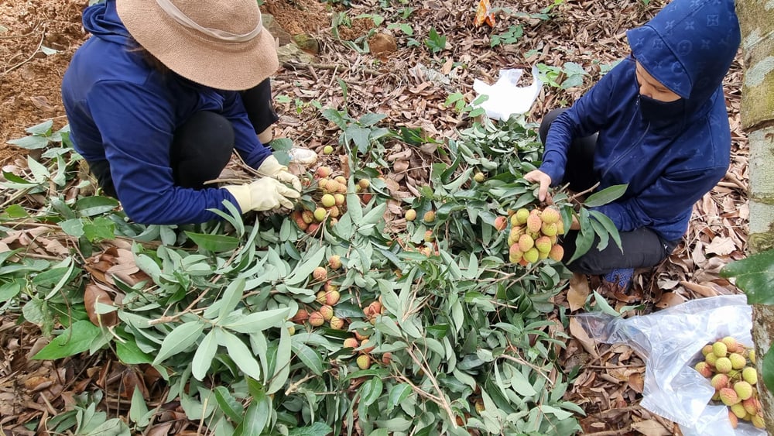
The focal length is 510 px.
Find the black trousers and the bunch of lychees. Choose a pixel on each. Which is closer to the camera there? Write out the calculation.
Black trousers: pixel (203, 142), depth ≈ 112.4 cm
Bunch of lychees: pixel (733, 379), depth ≈ 101.8 cm
Depths: 101.8 < 112.4
Closer to the camera: bunch of lychees
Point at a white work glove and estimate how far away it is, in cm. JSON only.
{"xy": [262, 195], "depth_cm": 115.4}
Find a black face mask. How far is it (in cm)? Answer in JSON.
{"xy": [662, 111], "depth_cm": 101.2}
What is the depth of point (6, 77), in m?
1.469
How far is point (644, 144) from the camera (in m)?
1.104
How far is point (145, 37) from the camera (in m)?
0.874
